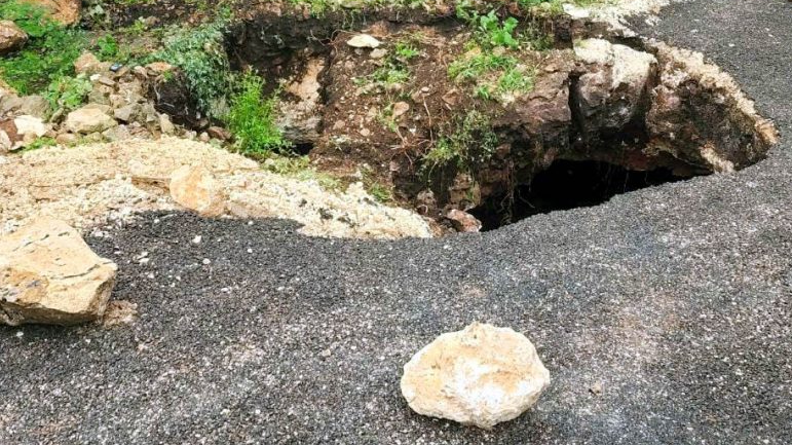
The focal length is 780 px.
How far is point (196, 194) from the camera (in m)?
3.918
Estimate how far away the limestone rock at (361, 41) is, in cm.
623.4
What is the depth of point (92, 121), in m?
4.762
